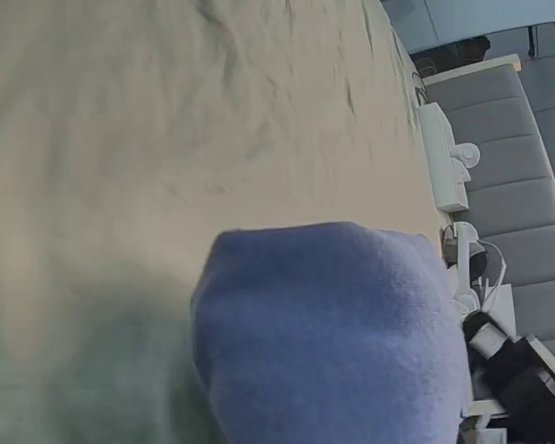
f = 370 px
What's the distance to the point at [130, 436] from the camera position in centimetres? Round it. Leave out the unit. 12
What's the distance to the point at [346, 179] from the camera position in centimetres? Round it. Leave out the unit. 38
What's the distance to the point at [72, 430] from the camera position in centimetres? Round it. Leave out the unit. 11
What's the distance to the point at [325, 132] from the camera position in centimetres? Round it. Leave out the unit. 36
What's the distance to the point at [138, 238] from the camera position in centimetres? Round it. Leave out the unit. 16
What's the distance to the point at [265, 104] from the camera position in centimetres? Round it. Leave out the unit. 28
Would the point at [496, 89] be more than 50cm from the camera in this shot? Return a boolean. true
Measure how far the point at [496, 89] and the point at [138, 238] are from each other. Answer in centimetres. Round it. Leave out the unit. 131
